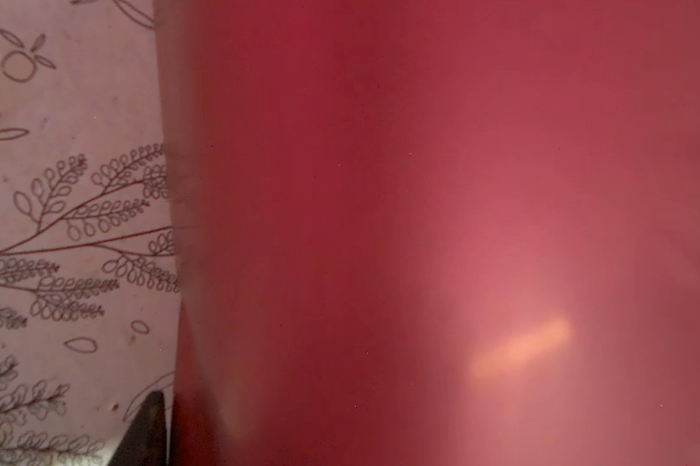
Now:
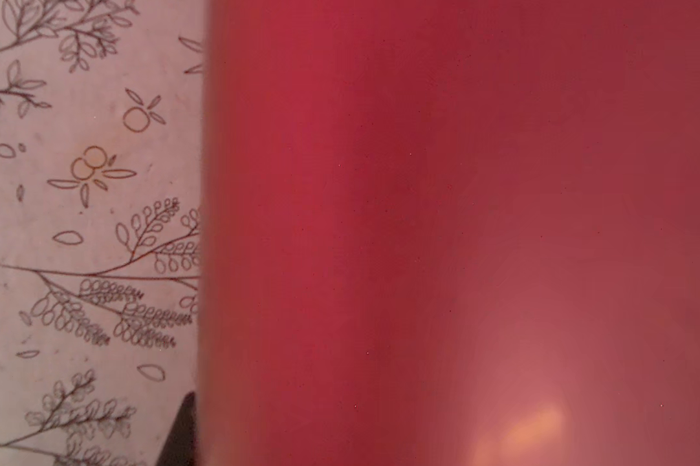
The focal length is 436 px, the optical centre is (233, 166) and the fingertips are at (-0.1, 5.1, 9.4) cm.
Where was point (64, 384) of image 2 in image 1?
out of view
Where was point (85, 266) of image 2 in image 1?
out of view
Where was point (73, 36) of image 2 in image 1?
out of view
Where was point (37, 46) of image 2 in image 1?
out of view
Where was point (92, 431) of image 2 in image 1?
[23, 417]
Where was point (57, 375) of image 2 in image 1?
out of view
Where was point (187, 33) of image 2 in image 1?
out of view
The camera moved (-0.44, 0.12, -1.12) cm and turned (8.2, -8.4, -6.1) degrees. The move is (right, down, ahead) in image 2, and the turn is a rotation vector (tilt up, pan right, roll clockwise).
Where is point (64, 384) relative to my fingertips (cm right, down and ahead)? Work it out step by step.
In image 1: out of view, so can't triangulate
Depth by eye ≈ 10.5 cm
Right of the camera ≈ -4.1 cm
Down from the camera ≈ 4.9 cm
From the fingertips = (right, down, depth) - fingertips = (-4.1, 4.9, 10.5) - (-0.1, 5.1, 9.4) = (-4.0, -0.2, 1.1) cm
Between the fingers? maybe
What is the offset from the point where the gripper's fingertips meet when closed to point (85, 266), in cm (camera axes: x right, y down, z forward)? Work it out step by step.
In image 1: out of view, so can't triangulate
Depth by eye ≈ 10.4 cm
Right of the camera ≈ -3.5 cm
Down from the camera ≈ 2.2 cm
From the fingertips = (right, down, depth) - fingertips = (-3.5, 2.2, 10.4) - (-0.1, 5.1, 9.4) = (-3.4, -2.9, 1.0) cm
Between the fingers? no
